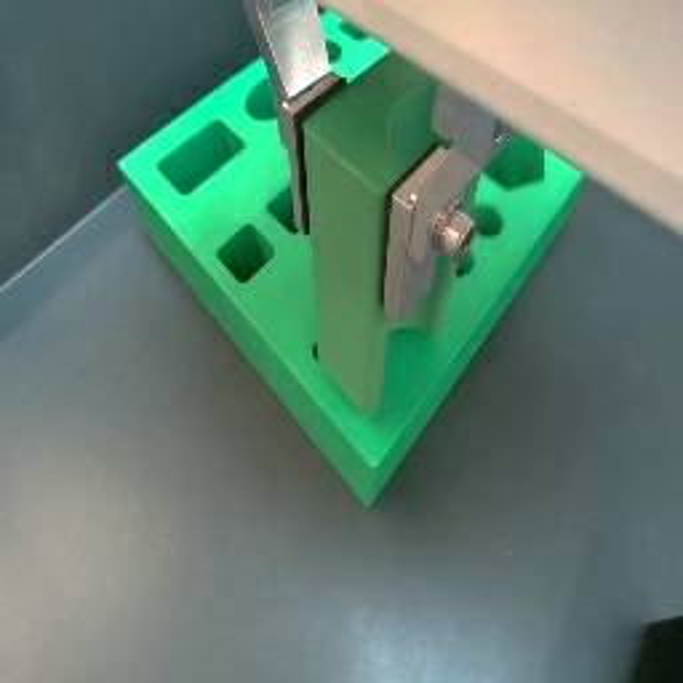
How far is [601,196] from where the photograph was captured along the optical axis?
1.088 feet

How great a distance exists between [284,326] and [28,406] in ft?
0.56

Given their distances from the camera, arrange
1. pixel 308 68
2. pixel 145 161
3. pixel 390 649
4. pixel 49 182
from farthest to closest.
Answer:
pixel 49 182, pixel 145 161, pixel 390 649, pixel 308 68

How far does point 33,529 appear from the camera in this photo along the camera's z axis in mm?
226

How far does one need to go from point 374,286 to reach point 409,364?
0.09 m

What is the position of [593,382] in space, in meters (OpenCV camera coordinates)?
(0.165, 0.020, 0.263)

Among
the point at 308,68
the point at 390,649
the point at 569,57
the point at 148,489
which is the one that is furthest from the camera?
the point at 148,489

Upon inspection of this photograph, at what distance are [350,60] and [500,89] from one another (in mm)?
281

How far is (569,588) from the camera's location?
0.21m

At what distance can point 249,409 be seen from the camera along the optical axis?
25.6cm

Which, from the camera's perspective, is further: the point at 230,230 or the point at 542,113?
the point at 230,230

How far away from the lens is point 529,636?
0.672ft

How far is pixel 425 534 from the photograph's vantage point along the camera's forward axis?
22.5 centimetres

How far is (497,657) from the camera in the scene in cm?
20.1

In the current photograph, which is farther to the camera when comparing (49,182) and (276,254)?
(49,182)

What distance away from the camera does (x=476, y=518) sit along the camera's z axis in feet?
0.75

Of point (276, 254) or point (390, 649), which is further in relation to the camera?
point (276, 254)

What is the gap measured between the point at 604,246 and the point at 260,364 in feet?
0.86

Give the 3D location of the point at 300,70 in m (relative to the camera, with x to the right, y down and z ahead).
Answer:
(-0.010, -0.060, 0.121)

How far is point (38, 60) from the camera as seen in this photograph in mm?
261

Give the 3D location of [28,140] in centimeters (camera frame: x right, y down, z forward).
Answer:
(-20.3, -10.0, 27.3)

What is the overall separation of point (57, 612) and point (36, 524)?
41 millimetres

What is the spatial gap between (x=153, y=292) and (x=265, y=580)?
0.555 ft
